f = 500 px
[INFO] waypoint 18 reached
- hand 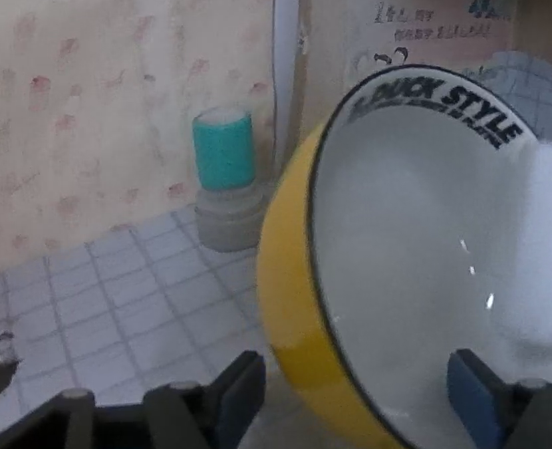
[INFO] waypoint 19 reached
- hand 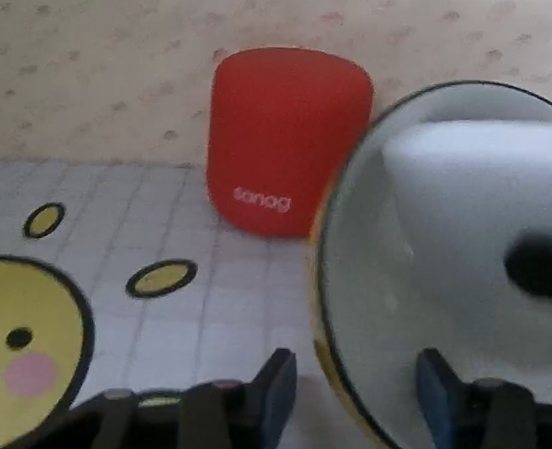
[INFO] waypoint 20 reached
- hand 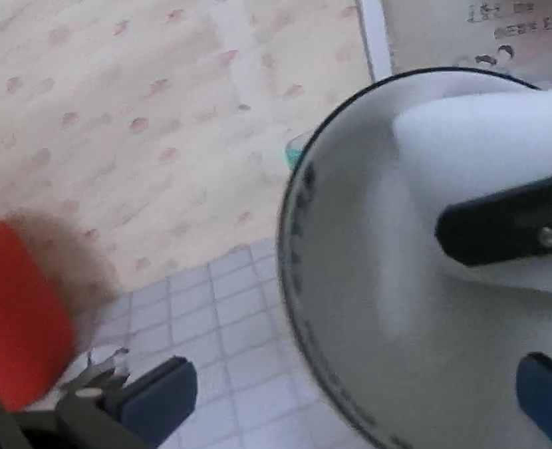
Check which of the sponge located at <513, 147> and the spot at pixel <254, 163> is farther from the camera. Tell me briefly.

Probably the spot at pixel <254, 163>.

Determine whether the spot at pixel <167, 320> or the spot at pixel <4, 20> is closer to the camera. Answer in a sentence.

The spot at pixel <4, 20> is nearer.

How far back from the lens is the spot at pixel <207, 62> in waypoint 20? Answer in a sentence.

It's 8.9 inches away.

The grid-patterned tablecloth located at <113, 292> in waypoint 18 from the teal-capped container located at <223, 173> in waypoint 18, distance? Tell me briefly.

Estimated: 2.8 inches.

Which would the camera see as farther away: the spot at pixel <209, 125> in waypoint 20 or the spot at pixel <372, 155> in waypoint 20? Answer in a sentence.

The spot at pixel <209, 125> in waypoint 20 is further away.

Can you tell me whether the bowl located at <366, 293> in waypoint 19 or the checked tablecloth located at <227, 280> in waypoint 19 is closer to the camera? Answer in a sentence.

The bowl is closest.

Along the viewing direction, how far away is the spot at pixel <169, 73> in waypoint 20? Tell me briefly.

Around 8.8 inches.

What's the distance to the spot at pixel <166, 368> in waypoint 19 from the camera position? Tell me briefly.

Looks like 6.7 inches.

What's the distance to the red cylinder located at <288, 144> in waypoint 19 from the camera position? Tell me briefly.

Estimated at 8.2 inches.

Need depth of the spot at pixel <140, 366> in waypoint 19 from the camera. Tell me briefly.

Maybe 6.7 inches.

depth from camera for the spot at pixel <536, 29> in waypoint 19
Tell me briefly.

Depth: 9.5 inches.

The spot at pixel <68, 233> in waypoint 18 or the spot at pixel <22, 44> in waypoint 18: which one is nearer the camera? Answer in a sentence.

The spot at pixel <22, 44> in waypoint 18 is in front.

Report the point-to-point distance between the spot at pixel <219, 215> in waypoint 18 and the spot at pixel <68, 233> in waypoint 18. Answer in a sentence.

My estimate is 3.2 inches.

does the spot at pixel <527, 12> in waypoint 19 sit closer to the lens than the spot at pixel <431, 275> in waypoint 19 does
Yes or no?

No.

